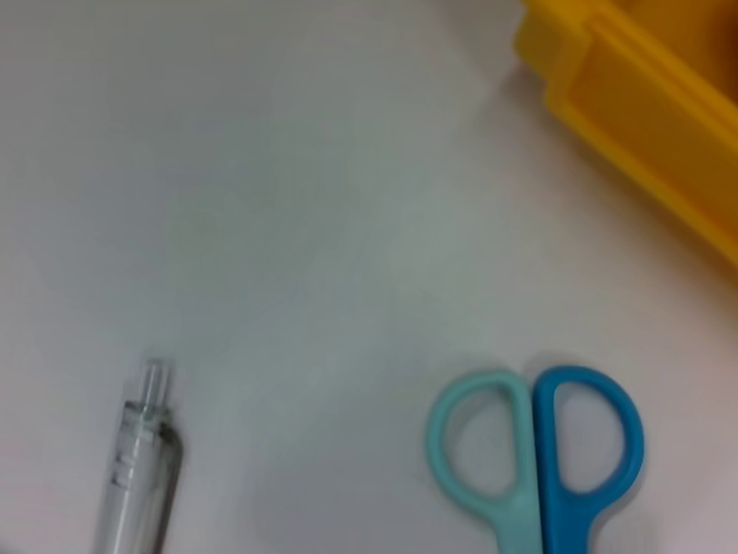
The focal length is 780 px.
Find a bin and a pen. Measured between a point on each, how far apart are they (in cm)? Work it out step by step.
Bin: at (642, 95), depth ≈ 15.5 cm
Pen: at (142, 470), depth ≈ 18.6 cm
Offset across the image ≈ 13.4 cm
Depth offset = 18.6 − 15.5 = 3.1 cm
Distance = √(offset across the image² + depth offset²) = √(13.4² + 3.1²) = 13.8 cm
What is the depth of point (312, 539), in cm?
18.9
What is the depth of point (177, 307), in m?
0.199
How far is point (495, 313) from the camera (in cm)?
19.9
